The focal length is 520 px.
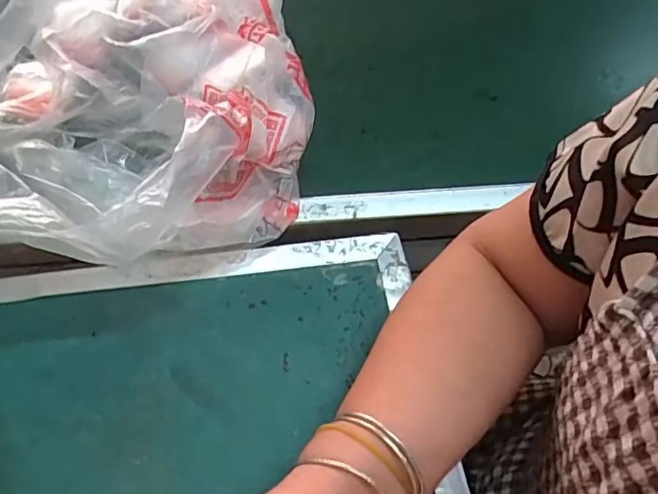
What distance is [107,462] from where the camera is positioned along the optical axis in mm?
307

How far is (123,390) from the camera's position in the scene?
1.081 feet

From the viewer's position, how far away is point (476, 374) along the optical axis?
296mm

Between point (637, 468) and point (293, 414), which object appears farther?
point (293, 414)

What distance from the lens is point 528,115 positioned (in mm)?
593

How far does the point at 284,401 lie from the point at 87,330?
14.8cm

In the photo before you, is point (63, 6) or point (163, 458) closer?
point (163, 458)

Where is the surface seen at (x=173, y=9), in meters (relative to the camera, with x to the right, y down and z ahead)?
(-0.141, -0.213, 0.460)

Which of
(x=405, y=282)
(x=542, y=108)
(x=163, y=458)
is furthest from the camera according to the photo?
(x=542, y=108)

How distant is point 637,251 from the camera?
24.3 cm

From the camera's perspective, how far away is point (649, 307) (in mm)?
232

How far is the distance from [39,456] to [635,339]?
32.9 cm

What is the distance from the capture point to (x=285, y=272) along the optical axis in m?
0.382

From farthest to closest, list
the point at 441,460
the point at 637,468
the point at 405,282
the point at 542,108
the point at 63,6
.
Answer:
the point at 542,108
the point at 63,6
the point at 405,282
the point at 441,460
the point at 637,468

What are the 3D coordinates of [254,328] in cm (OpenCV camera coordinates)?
(-5.3, 5.7, 35.9)

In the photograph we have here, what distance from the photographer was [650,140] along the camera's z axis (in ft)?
0.814

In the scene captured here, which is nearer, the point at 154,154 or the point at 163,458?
the point at 163,458

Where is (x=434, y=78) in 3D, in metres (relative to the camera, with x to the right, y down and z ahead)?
(0.097, -0.159, 0.517)

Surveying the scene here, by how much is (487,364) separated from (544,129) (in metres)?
0.399

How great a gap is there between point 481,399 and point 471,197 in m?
0.173

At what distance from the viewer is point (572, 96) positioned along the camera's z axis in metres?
0.576

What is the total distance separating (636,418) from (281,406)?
19.2 centimetres

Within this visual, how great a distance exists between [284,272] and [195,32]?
0.208 meters
